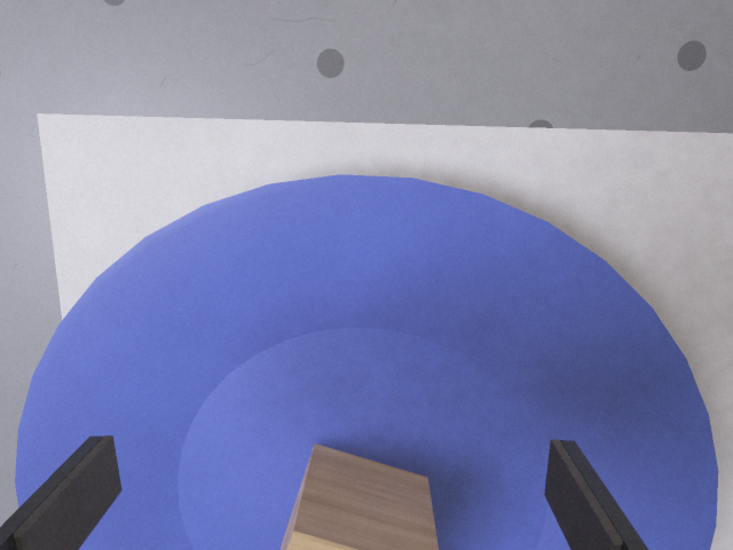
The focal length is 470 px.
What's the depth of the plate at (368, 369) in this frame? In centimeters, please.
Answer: 15.8 centimetres
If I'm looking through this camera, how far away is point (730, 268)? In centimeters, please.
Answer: 15.1 centimetres
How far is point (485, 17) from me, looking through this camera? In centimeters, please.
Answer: 13.7 centimetres
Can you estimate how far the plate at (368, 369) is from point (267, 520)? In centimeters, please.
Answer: 7.1 centimetres
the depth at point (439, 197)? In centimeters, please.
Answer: 13.2 centimetres
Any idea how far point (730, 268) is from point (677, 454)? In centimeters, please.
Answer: 6.2 centimetres
